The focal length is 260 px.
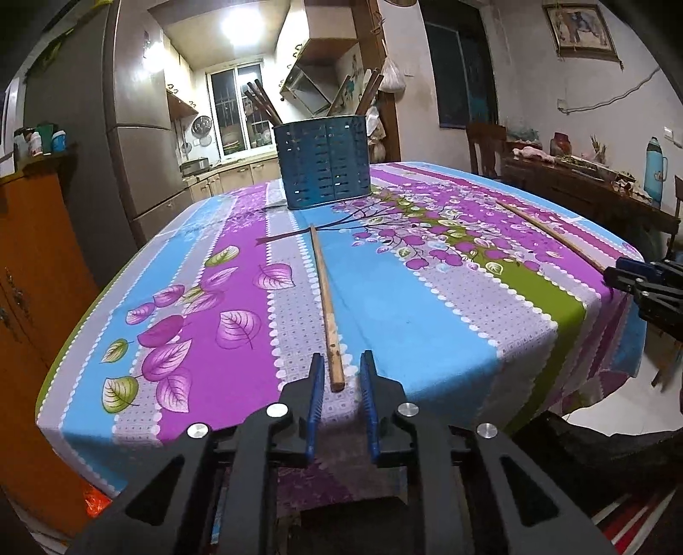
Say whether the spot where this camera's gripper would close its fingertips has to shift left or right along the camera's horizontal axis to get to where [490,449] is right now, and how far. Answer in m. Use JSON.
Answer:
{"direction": "right", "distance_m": 0.042}

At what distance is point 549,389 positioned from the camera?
152mm

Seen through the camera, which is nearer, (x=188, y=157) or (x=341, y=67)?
(x=341, y=67)

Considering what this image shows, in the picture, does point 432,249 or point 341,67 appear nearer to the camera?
point 432,249

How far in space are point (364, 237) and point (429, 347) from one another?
0.164 m

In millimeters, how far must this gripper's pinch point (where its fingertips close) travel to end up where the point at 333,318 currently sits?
38

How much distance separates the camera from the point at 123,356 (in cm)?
15.5

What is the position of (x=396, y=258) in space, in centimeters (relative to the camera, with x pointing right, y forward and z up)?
(4.9, 22.8, 2.9)

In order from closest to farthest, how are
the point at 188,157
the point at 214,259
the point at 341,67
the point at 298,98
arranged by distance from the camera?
the point at 214,259, the point at 341,67, the point at 298,98, the point at 188,157

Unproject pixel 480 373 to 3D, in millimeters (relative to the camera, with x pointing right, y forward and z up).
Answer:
(74, 120, -44)

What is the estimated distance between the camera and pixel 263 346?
15.5cm

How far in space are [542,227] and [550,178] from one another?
34.62 inches

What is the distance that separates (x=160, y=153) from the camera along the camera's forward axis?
0.847 metres

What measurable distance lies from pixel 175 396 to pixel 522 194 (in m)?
0.598

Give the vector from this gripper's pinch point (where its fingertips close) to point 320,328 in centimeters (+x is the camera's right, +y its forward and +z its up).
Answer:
(-1.3, 3.3, 1.1)

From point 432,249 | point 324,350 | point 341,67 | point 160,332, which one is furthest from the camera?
point 341,67

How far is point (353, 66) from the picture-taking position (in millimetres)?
1531

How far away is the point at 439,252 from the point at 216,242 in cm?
28.7

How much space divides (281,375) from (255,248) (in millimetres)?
194

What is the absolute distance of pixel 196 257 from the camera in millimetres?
300

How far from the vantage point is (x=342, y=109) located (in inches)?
81.42

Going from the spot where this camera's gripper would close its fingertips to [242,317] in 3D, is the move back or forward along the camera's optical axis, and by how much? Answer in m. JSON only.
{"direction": "forward", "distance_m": 0.052}

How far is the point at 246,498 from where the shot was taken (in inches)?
1.66

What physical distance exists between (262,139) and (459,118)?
8.570 ft

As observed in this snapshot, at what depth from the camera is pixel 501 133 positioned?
5.073 ft

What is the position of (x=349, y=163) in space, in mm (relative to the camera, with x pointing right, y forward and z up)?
(14, 384, 203)

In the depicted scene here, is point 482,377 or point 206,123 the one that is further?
point 206,123
